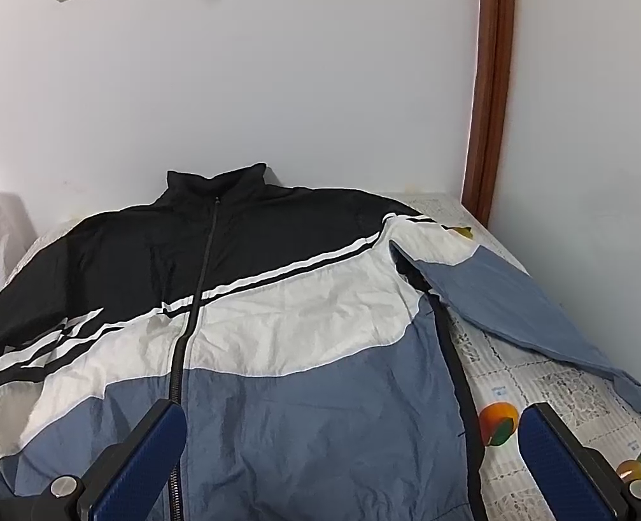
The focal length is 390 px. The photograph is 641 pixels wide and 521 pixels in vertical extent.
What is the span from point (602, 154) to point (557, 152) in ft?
0.360

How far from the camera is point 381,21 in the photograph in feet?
2.118

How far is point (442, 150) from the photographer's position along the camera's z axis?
797 mm

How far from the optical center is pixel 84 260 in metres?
0.595

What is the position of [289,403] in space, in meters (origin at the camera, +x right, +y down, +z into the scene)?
(-0.031, 0.136, 0.358)

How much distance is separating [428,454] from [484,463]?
0.056 metres

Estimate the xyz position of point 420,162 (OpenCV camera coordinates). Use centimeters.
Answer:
(21.1, -21.4, 80.5)

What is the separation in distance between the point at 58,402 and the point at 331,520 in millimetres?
319

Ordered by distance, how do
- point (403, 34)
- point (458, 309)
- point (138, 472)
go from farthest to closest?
point (403, 34)
point (458, 309)
point (138, 472)

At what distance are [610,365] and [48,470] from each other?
0.639 m

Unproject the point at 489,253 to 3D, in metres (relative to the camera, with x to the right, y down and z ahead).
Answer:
(0.274, -0.014, 0.597)

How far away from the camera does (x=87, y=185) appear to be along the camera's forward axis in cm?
72.5

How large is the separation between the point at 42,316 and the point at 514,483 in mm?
582

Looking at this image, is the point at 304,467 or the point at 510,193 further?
the point at 510,193

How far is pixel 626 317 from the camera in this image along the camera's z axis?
0.436m

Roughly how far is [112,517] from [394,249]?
0.522 meters

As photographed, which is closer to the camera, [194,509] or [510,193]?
[194,509]

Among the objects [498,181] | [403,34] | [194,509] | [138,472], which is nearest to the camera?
[138,472]

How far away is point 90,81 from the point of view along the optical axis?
620 mm

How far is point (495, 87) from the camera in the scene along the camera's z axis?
0.679 meters

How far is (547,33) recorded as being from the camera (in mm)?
515

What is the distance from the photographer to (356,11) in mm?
630

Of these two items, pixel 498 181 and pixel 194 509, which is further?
pixel 498 181
